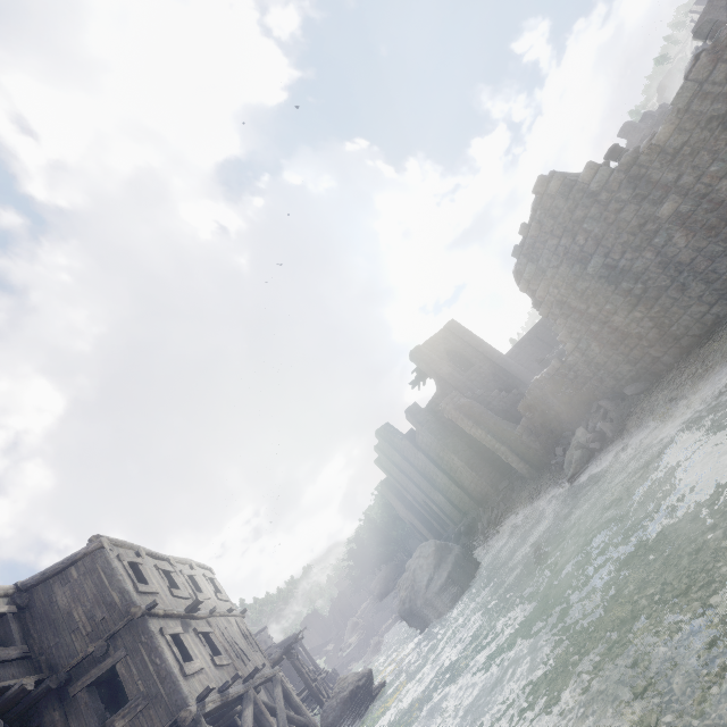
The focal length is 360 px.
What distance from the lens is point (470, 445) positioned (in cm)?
2844

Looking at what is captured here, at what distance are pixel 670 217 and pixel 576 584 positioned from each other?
10.7 m

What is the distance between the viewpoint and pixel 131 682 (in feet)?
30.0

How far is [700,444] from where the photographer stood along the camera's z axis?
8.64 metres

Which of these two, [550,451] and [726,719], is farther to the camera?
[550,451]

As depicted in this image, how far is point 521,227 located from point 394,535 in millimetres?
62616

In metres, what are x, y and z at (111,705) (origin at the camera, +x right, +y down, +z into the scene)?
(-7.35, 10.00, 10.62)

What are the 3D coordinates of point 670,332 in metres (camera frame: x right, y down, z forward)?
(10.49, -1.07, 12.41)

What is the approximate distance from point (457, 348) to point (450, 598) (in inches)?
784

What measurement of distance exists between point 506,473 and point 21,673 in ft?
85.9

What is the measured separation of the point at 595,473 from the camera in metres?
13.8

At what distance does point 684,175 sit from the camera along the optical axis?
10008 mm

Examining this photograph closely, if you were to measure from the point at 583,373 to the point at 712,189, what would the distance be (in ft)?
26.0

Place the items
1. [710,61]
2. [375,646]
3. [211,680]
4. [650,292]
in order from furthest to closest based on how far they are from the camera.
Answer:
[375,646]
[650,292]
[211,680]
[710,61]

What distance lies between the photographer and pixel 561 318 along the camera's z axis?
15.2m

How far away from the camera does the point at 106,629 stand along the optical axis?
9.84m

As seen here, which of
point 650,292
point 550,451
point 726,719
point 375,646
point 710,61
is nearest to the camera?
point 726,719

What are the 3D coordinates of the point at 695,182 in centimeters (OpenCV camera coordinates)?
(906, -494, 991)

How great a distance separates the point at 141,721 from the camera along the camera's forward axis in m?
8.75

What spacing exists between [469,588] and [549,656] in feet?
48.2

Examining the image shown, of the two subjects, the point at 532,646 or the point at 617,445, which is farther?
the point at 617,445

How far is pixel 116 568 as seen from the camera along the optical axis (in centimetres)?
1080
